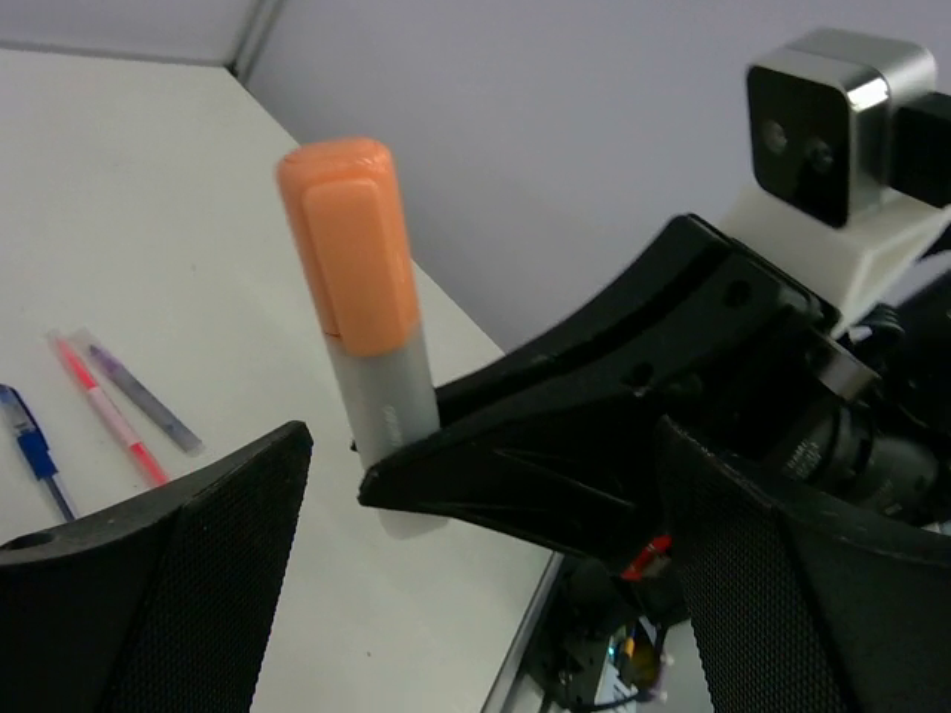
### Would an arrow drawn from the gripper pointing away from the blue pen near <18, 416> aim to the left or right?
Right

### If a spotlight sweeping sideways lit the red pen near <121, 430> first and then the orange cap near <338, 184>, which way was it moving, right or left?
Right

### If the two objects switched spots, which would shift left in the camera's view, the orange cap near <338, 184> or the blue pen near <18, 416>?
The orange cap

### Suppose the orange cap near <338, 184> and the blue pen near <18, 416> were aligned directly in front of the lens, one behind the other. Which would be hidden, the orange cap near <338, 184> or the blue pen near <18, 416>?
The blue pen

